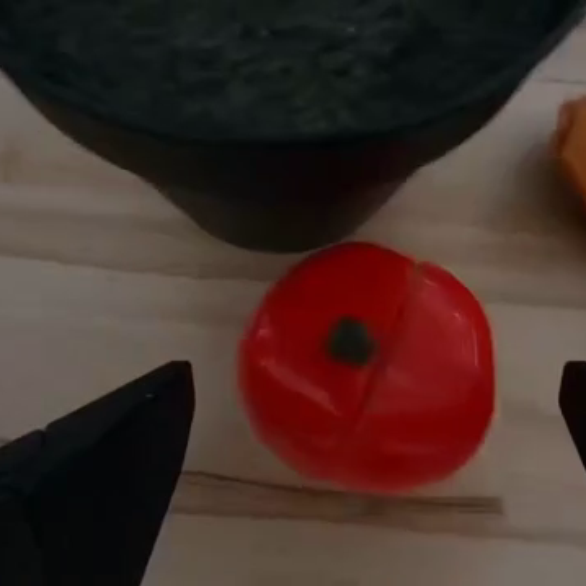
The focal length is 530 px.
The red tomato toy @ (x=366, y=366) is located 7 mm from the end effector's fingertips.
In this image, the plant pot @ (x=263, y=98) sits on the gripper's left.
